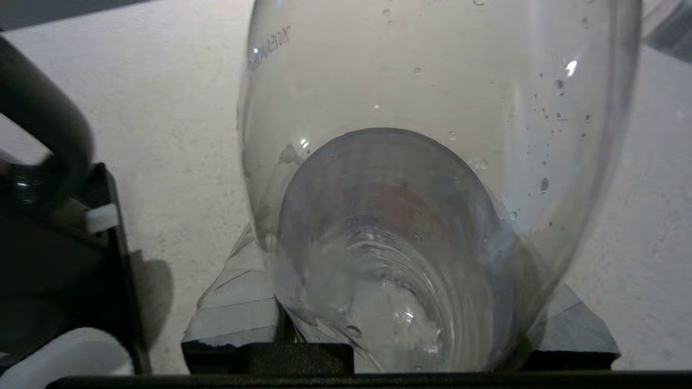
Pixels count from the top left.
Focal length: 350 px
Between point column 652, row 280 and point column 640, row 169, the one closer to the camera is point column 652, row 280.
Point column 667, row 257 and point column 640, row 169 sit about 8.1 centimetres from each other.
The distance from the camera to point column 676, row 360 is 23.2 centimetres.
In this image, the depth of point column 604, row 230 is roughly 27.5 centimetres.
Point column 667, row 257 has a depth from the camera of 26.2 centimetres.
The camera is separated from point column 649, row 189 by 28.9 centimetres.
From the viewpoint of this photo, point column 618, row 302 is 24.7 centimetres away.
